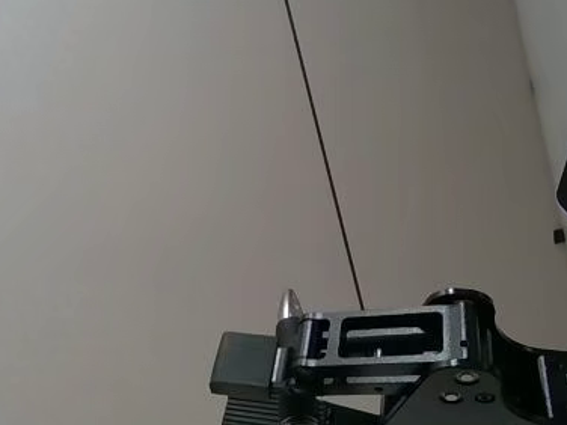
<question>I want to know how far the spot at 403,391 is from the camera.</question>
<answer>0.155 metres</answer>
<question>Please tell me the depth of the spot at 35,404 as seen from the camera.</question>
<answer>0.333 metres</answer>
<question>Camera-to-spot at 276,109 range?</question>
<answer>0.497 metres</answer>
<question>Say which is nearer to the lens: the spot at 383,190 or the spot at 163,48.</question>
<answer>the spot at 163,48</answer>
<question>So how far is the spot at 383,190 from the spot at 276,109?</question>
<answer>0.138 metres</answer>
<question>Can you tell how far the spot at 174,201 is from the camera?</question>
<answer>0.418 metres</answer>
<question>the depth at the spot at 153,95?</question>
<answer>0.424 metres</answer>
